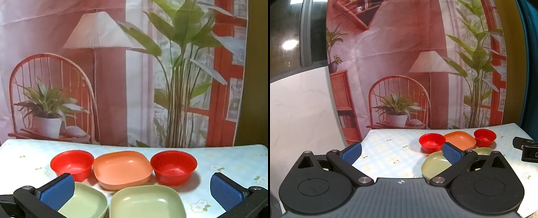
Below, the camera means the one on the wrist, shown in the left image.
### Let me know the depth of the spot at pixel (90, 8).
It's roughly 64.8 centimetres from the lens.

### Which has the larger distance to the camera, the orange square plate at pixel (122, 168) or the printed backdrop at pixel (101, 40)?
The printed backdrop is further.

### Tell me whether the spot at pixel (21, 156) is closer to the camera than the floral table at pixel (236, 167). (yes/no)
no

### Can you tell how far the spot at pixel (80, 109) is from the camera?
77.8 centimetres or so.

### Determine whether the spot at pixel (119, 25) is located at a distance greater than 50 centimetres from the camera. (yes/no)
yes

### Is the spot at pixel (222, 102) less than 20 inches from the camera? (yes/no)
no

